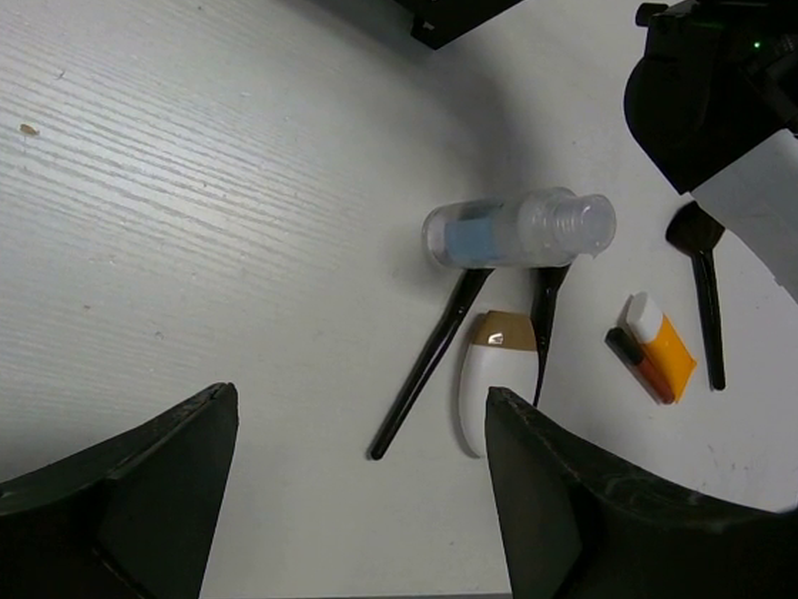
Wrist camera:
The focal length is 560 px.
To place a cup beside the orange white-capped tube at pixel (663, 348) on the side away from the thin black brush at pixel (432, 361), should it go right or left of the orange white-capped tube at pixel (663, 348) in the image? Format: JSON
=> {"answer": "right"}
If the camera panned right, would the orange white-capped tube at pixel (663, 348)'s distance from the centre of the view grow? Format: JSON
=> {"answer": "no"}
